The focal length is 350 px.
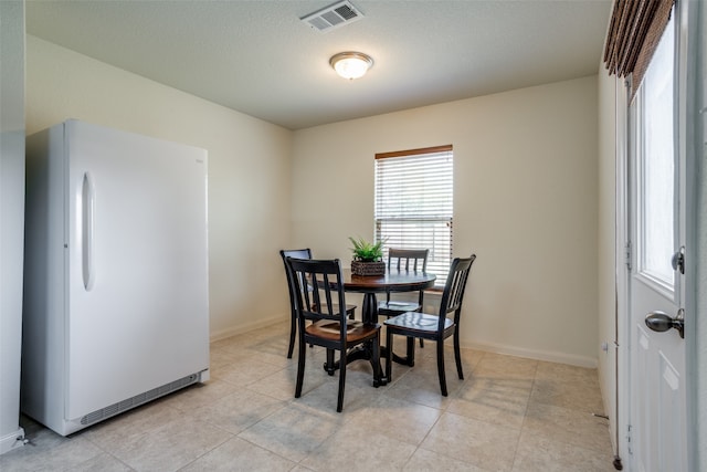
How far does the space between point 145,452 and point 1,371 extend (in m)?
0.88

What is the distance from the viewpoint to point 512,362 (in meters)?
3.16

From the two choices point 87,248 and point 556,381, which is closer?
point 87,248

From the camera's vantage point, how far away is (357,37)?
246cm

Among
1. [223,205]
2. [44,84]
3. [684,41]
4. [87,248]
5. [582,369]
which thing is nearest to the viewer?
[684,41]

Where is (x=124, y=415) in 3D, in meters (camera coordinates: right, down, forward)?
(-1.43, 1.12, 2.22)

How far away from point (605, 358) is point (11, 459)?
11.4 ft

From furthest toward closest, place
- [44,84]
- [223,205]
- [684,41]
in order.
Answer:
1. [223,205]
2. [44,84]
3. [684,41]

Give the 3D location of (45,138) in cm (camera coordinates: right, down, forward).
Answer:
(-179, -56, 206)

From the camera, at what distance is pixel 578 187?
306cm

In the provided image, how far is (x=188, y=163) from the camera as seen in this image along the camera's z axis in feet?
8.29

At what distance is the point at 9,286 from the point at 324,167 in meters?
3.18

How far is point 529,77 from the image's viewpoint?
3076 millimetres

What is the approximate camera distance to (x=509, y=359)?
322cm

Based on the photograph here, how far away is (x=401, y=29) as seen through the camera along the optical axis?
2.35 meters

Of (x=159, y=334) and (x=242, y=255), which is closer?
(x=159, y=334)

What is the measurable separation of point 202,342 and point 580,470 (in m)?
2.41

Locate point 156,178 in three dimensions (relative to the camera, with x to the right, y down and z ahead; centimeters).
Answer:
(-129, -38, 233)

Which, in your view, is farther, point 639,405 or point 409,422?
point 409,422

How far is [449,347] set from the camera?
3545 mm

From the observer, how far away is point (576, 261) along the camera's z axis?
3084mm

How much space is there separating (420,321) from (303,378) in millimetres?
967

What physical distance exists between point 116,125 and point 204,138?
84 cm
